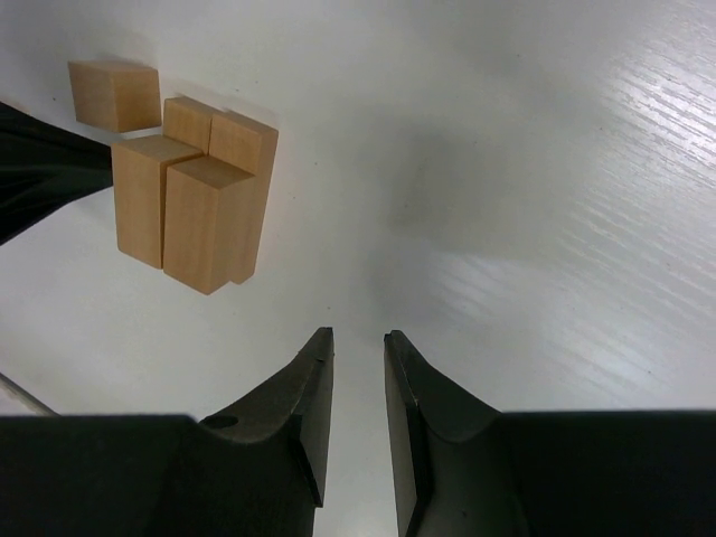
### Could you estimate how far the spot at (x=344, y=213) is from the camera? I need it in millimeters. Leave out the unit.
189

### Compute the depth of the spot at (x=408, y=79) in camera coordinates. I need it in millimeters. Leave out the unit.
157

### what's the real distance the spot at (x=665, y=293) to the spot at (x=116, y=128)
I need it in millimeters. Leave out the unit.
225

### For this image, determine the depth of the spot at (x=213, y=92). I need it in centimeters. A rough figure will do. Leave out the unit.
19

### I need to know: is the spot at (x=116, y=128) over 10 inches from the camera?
no

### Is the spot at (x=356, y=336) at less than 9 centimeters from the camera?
no

